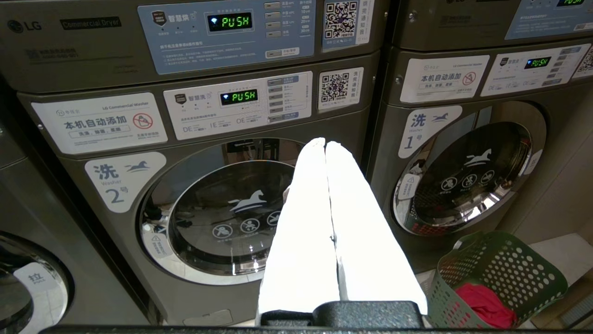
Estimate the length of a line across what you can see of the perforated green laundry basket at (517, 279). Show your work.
Actual span ≈ 43.3 cm
Endpoints: (433, 279), (565, 279)
Span in pixels = 565 - 433 = 132 px
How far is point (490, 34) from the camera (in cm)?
63.7
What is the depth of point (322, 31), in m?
0.55
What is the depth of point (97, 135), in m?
0.55
